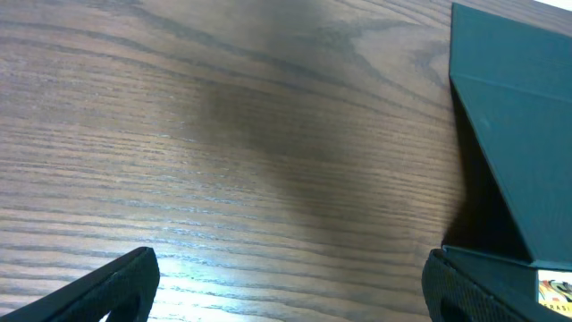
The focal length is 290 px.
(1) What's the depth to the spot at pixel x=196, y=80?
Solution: 231 mm or so.
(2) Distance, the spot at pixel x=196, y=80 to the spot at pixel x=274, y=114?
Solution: I'd say 68 mm.
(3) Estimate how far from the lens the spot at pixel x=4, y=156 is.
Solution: The depth is 197 mm.
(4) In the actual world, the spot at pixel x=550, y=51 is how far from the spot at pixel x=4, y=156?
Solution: Around 515 mm.
